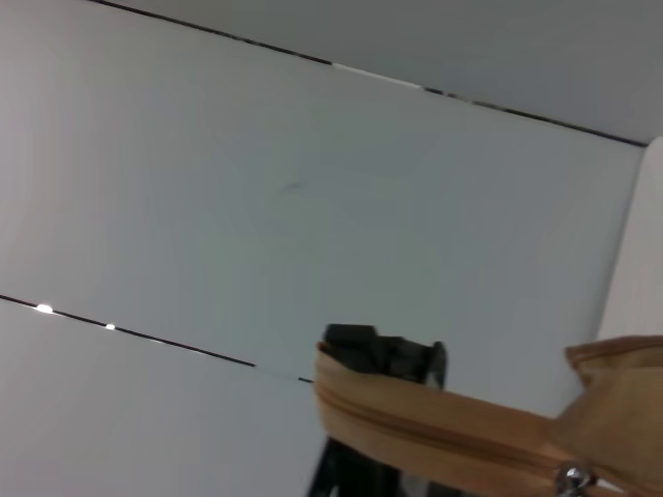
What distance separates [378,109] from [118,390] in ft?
1.650

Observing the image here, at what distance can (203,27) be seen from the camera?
2.743 feet

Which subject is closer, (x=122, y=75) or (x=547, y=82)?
(x=547, y=82)

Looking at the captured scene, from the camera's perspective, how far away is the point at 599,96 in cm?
73.9

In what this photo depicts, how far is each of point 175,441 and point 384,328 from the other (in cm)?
30.9

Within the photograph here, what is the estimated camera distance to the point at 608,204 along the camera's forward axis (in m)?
0.822

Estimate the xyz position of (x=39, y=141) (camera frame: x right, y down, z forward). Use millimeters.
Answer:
(-397, -145, 842)

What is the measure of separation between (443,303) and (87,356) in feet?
1.545

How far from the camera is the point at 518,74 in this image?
0.739 metres

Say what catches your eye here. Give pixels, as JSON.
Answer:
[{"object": "tan zipper band", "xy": [445, 425]}]

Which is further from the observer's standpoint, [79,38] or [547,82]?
[79,38]

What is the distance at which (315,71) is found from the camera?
83.6 centimetres

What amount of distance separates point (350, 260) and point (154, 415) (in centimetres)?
32.5

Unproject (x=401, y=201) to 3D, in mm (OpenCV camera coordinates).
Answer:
(83, -64, 827)

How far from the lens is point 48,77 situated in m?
0.847

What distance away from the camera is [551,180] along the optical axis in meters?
0.825

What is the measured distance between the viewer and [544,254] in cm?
82.0
